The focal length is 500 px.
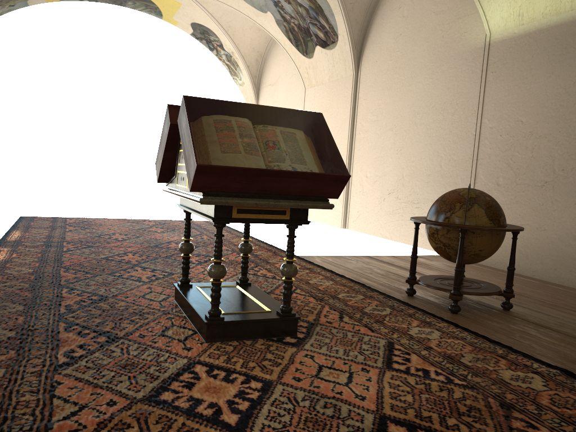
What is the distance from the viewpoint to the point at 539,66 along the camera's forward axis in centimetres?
812

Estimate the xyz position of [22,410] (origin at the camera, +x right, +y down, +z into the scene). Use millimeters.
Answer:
(-1451, 1008, 2728)

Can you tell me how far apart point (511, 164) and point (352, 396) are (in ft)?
22.2

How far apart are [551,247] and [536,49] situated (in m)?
3.24

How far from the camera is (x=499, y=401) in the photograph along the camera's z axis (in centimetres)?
325

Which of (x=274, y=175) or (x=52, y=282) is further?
(x=52, y=282)

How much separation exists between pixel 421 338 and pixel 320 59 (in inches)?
468

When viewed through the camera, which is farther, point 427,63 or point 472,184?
point 427,63

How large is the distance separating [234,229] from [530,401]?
893 centimetres

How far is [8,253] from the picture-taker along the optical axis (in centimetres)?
702

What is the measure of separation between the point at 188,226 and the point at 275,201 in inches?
57.6

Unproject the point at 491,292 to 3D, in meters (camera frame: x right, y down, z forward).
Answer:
(2.30, 0.75, 5.63)

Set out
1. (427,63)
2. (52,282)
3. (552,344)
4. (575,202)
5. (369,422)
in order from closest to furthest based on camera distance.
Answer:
(369,422)
(552,344)
(52,282)
(575,202)
(427,63)

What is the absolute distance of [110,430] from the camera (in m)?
2.59

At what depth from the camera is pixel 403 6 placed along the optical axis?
11.6 m

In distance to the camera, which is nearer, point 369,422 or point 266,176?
point 369,422

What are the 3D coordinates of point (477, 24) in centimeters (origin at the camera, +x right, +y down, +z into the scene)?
(361, -384, 949)

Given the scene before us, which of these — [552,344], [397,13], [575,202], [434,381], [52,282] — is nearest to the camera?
[434,381]

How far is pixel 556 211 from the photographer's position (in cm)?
778

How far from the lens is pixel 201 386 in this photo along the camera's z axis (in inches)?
125

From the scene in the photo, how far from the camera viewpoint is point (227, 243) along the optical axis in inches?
370

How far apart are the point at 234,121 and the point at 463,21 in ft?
25.4

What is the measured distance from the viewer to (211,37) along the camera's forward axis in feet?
64.8
